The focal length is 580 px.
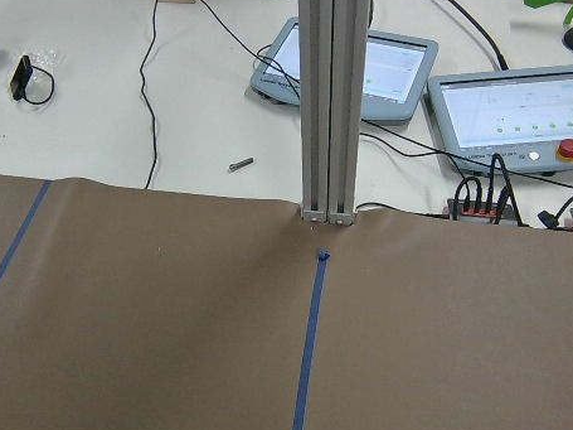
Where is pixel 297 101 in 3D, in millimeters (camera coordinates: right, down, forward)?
(19, -195, 1007)

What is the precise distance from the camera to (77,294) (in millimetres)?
700

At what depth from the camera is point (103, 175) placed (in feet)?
3.16

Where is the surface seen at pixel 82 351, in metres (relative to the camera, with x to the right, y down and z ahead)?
(-0.231, 0.154, 0.654)

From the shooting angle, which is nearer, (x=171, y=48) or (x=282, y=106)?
(x=282, y=106)

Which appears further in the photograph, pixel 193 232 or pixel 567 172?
pixel 567 172

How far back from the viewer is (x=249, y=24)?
1.20 m

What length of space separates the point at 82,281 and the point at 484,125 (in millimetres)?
659

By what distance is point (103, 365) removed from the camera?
642 millimetres

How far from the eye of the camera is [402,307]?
2.192 feet

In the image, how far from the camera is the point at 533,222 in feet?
2.80

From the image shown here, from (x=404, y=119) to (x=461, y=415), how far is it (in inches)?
20.71

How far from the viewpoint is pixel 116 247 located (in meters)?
0.74

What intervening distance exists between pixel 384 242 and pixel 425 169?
0.26 m

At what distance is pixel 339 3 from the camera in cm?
50.5

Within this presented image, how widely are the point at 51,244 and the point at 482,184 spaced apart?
2.035ft

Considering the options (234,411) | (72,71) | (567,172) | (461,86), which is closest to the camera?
(234,411)

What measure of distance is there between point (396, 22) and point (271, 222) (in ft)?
2.08

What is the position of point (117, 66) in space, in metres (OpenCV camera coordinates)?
(-0.328, -0.289, 1.134)

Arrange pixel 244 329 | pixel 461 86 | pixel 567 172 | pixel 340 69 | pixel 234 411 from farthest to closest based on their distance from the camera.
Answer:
pixel 461 86
pixel 567 172
pixel 244 329
pixel 234 411
pixel 340 69

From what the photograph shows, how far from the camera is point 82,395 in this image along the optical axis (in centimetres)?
62.2

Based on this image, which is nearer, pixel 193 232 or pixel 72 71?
pixel 193 232

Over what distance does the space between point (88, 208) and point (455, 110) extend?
0.60 meters
